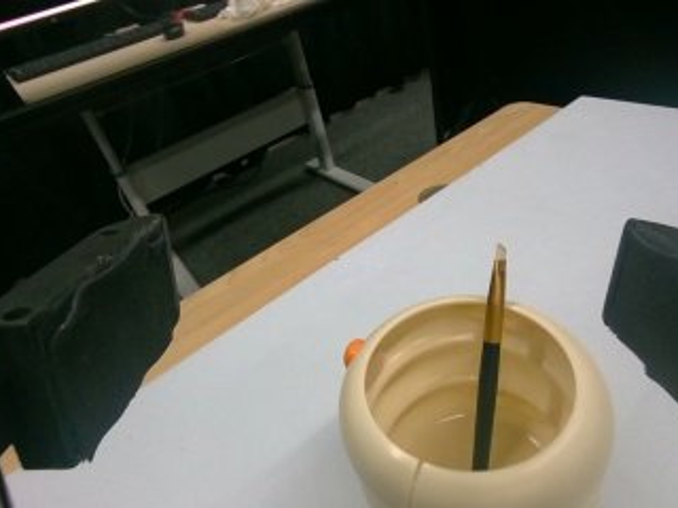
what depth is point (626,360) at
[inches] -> Around 10.6 in
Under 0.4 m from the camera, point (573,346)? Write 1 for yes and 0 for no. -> 1
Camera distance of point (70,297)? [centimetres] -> Around 6.7 cm
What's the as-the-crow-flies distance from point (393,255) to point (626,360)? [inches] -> Around 7.7 in
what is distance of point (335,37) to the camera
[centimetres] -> Around 219.7 cm
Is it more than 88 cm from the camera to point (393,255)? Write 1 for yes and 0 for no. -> 0
